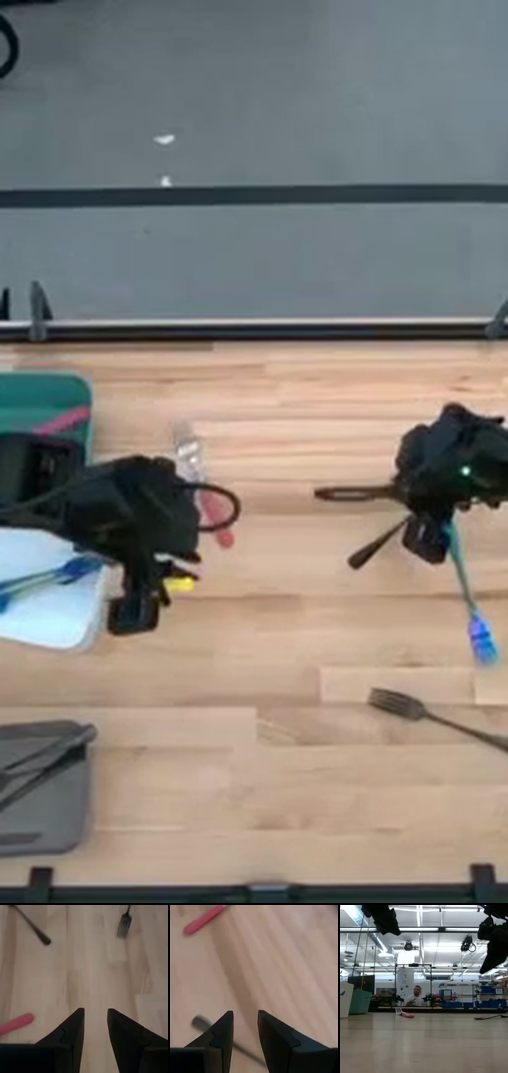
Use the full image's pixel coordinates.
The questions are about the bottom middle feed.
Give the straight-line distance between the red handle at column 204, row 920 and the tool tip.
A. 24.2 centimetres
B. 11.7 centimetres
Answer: A.
